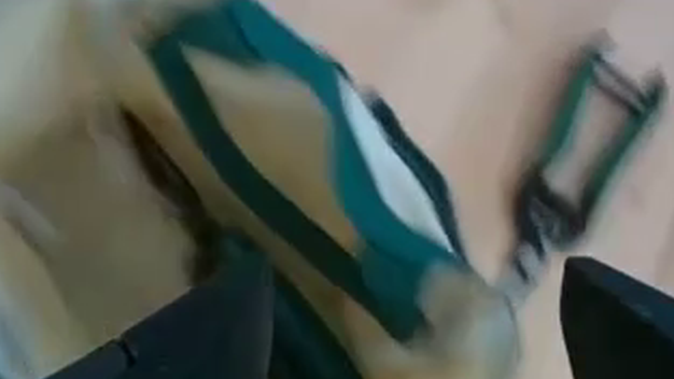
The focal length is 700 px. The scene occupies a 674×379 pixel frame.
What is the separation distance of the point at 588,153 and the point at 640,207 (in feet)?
0.145

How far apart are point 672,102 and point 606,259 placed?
10.6 cm

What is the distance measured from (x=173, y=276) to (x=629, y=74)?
0.278m

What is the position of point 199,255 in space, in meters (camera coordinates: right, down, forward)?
(-0.062, 0.029, 0.315)

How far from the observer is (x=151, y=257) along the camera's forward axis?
1.018 ft

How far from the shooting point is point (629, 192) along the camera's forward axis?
0.389 meters

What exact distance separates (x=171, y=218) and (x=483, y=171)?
16.1 cm

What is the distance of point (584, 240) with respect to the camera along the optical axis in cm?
37.6

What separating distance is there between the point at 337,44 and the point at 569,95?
0.443 feet

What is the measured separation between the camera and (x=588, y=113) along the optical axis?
1.270ft

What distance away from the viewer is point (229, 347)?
81 millimetres

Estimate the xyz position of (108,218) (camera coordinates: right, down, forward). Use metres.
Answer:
(-0.099, 0.013, 0.306)

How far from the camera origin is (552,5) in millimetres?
389

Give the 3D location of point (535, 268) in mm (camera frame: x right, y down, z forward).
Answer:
(104, 41, 367)

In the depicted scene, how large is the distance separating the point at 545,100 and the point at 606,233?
0.265 feet

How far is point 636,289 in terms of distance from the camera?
9.1cm

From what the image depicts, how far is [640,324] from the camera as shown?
0.081m

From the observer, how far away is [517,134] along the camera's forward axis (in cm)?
37.4
